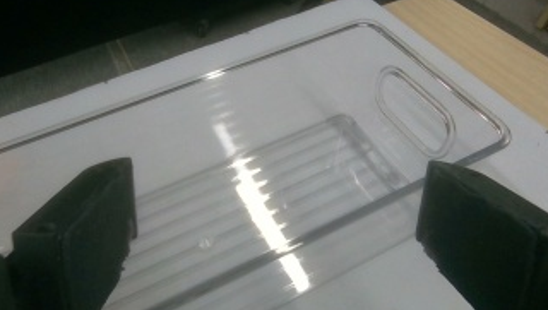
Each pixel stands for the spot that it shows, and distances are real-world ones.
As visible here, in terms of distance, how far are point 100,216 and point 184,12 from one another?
1.382 meters

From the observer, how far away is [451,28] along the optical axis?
36.7 centimetres

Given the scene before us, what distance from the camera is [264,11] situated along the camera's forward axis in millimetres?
1515

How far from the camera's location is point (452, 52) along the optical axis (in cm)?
34.5

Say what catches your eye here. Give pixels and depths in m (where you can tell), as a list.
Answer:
- clear tray [249,131]
- oval handle cutout [413,108]: 0.271 m

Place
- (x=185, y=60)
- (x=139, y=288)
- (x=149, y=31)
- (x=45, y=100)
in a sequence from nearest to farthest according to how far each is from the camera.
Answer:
(x=139, y=288) < (x=185, y=60) < (x=45, y=100) < (x=149, y=31)

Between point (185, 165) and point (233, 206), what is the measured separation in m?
0.043

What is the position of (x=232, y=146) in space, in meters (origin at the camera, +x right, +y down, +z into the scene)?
(-0.028, -0.006, 0.243)

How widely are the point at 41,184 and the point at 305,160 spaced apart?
15.6 centimetres

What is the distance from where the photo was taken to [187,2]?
128.0 cm

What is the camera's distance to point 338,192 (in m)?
0.227

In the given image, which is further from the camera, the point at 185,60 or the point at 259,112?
the point at 185,60

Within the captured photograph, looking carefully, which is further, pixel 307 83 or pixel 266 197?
pixel 307 83

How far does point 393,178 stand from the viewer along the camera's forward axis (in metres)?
0.236

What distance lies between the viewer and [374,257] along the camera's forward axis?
0.205m

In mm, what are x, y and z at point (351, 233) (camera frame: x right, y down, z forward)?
(42, 44, 210)

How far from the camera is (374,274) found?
0.656ft

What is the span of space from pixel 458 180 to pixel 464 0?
6.062 feet
